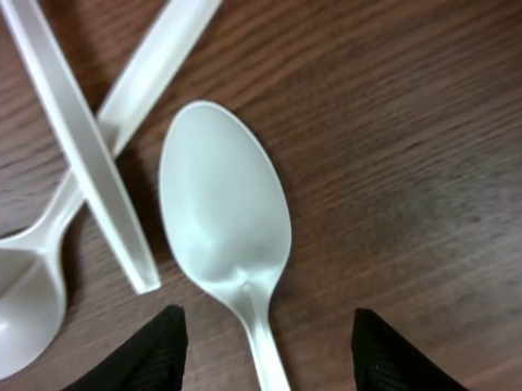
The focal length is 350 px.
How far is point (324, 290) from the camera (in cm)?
11.6
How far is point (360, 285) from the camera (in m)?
0.116
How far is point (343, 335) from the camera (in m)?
0.120
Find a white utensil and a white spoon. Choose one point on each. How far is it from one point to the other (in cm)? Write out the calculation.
White utensil: at (2, 297), depth ≈ 11.0 cm
White spoon: at (224, 211), depth ≈ 10.7 cm
Gap in the image plane ≈ 7.6 cm
Depth gap = 11.0 - 10.7 = 0.3 cm
Distance = √(gap in the image plane² + depth gap²) = √(7.6² + 0.3²) = 7.6 cm
